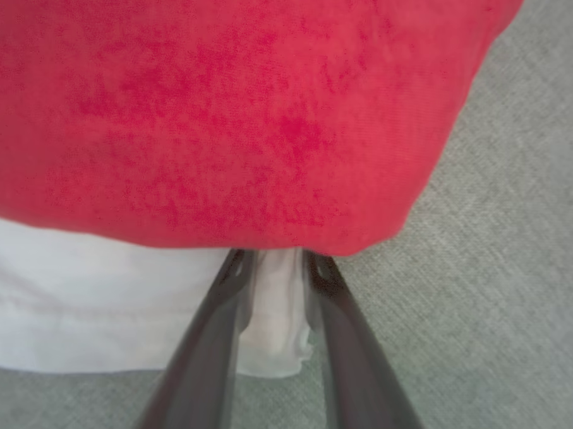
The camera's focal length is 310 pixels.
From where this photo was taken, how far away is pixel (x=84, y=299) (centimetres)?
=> Around 9.0 centimetres
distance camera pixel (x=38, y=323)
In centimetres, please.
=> Around 8.9 centimetres
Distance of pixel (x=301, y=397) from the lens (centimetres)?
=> Around 9.7 centimetres
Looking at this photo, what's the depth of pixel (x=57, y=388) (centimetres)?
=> Around 9.2 centimetres
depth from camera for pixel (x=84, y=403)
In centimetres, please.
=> Around 9.3 centimetres
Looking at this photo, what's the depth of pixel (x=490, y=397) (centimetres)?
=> Around 10.5 centimetres
